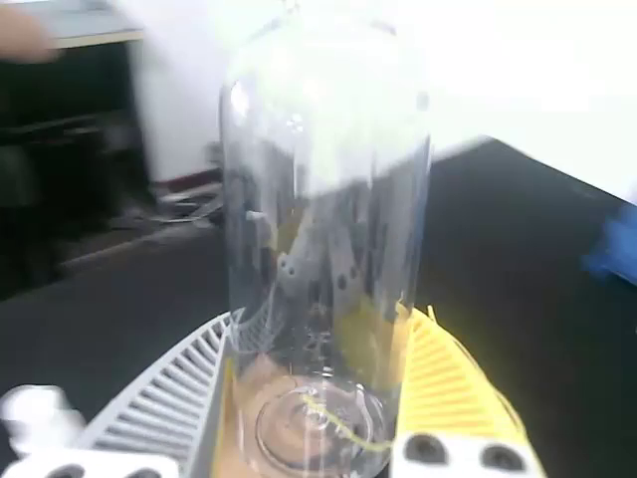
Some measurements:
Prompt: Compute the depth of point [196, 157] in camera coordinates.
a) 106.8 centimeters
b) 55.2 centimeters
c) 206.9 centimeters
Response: c)

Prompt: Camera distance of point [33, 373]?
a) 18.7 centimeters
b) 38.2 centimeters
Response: b)

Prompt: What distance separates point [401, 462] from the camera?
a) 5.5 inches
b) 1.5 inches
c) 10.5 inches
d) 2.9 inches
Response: d)

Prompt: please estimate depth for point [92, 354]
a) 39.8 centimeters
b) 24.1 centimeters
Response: a)

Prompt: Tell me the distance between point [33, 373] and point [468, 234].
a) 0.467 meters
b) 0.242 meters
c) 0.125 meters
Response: a)

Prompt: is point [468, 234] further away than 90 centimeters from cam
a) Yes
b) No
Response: b)

